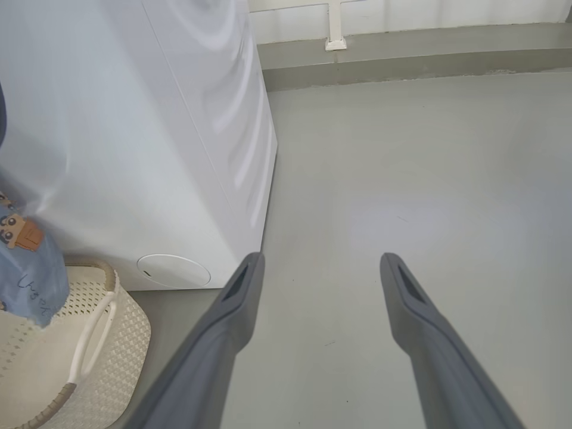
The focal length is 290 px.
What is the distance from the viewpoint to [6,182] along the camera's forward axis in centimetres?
34.5

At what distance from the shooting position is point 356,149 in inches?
27.05

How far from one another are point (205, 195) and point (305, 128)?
52.4 centimetres

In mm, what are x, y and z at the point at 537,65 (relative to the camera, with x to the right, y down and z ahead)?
(772, -461, 801)

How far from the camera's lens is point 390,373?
35.3 centimetres

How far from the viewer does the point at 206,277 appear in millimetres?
448

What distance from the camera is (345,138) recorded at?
726 mm

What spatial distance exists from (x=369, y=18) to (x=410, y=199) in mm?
768

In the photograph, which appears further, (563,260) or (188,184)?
(563,260)

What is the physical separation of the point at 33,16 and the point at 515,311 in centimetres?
58.1

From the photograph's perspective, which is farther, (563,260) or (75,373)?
(563,260)

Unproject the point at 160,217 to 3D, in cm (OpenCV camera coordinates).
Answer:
(-14.4, 0.4, 34.9)

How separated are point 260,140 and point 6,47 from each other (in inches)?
14.63

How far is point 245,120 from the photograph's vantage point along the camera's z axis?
47.8cm

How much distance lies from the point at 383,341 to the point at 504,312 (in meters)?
0.174

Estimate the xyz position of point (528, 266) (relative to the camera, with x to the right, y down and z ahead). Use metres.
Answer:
(0.369, 0.080, 0.405)

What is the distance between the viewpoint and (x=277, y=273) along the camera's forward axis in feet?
1.618

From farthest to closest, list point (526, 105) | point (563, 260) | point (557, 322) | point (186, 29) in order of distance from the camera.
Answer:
point (526, 105) → point (563, 260) → point (557, 322) → point (186, 29)

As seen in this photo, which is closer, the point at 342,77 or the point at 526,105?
the point at 526,105

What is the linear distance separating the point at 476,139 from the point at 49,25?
0.738m

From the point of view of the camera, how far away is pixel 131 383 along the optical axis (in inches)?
15.95

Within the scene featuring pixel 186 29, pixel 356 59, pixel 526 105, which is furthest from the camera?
pixel 356 59

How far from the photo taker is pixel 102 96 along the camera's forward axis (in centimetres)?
24.1
